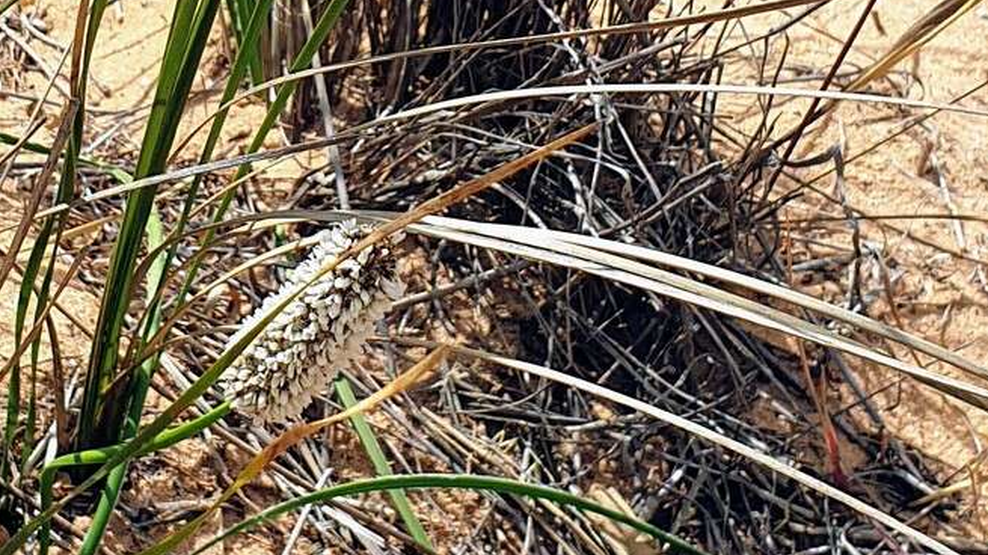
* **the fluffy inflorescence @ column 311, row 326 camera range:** 0.995 metres
